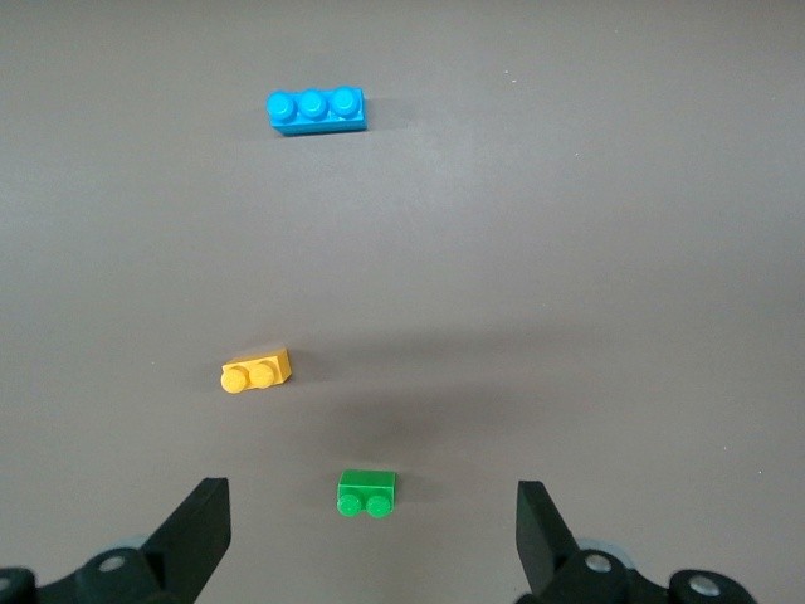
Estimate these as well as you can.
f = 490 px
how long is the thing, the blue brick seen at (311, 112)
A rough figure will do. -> 9 centimeters
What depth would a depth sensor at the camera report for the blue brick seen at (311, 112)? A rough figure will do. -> 48 centimeters
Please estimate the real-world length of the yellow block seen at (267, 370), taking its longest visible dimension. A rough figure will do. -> 7 centimeters
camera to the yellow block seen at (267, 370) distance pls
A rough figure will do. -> 52 centimeters
